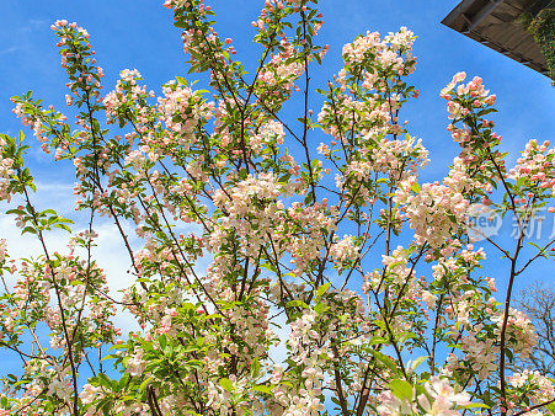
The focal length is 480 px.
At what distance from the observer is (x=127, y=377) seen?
2850 mm

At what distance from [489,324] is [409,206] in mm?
1363

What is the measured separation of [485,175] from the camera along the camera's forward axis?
11.4 ft

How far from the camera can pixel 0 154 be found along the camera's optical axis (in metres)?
3.36

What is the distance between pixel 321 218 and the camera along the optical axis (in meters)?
4.32

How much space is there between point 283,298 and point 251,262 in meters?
0.72

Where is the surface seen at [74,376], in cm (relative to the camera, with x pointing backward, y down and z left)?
(-310, 112, 135)

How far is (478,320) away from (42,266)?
4.08 meters

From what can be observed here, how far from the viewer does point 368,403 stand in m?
3.53

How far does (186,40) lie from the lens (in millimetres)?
4485

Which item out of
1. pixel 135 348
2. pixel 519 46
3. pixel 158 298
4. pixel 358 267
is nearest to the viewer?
pixel 135 348

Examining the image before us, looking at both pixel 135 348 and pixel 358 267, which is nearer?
pixel 135 348

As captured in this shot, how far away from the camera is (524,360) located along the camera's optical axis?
13.9ft

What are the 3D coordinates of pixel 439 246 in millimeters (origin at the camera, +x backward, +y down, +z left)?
(-3481, 275, -1132)

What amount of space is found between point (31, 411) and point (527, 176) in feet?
13.4

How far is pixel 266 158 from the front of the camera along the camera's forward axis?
469 cm

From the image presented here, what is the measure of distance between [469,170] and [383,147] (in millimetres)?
798

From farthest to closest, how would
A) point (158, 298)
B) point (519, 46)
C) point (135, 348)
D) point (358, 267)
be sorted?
point (519, 46) > point (358, 267) > point (158, 298) > point (135, 348)

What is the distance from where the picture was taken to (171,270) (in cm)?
448

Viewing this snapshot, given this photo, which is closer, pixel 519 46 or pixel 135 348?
pixel 135 348

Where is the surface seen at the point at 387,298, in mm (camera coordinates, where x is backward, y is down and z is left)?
(-4084, 756, -902)

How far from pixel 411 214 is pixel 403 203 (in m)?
0.10

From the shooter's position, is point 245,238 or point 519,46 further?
point 519,46
